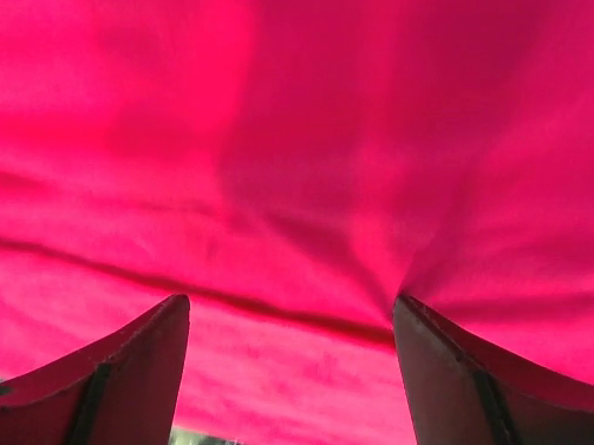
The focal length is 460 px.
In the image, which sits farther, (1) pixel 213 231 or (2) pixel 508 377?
(1) pixel 213 231

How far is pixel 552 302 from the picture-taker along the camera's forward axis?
0.133 meters

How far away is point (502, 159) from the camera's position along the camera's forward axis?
110mm

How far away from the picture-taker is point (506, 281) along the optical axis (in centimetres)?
13.2

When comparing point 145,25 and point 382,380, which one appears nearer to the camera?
point 145,25

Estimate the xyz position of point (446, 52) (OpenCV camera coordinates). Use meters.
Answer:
(0.031, -0.035, 0.098)

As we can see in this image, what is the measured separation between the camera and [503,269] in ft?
0.425

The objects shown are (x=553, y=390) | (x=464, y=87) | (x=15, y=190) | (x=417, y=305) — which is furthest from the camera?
(x=15, y=190)

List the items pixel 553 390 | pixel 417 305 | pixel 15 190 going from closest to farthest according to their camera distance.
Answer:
pixel 553 390, pixel 417 305, pixel 15 190

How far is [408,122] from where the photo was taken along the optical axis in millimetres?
109

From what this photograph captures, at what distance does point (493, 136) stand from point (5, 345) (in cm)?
22.5

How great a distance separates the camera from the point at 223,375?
19.5 centimetres

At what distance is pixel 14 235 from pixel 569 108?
0.178 m

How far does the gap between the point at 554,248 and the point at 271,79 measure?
0.278 feet

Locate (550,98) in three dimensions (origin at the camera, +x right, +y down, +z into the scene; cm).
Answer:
(5.4, -2.6, 9.9)

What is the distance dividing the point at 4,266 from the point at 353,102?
0.151m

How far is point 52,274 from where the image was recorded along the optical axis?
0.174 metres

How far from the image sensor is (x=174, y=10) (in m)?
0.105

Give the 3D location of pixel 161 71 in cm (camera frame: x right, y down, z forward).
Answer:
(-3.4, -3.7, 11.5)

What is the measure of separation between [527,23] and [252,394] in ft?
0.559

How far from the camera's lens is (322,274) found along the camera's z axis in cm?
14.5

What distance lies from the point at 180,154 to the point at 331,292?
6.4 centimetres

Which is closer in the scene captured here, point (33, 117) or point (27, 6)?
point (27, 6)
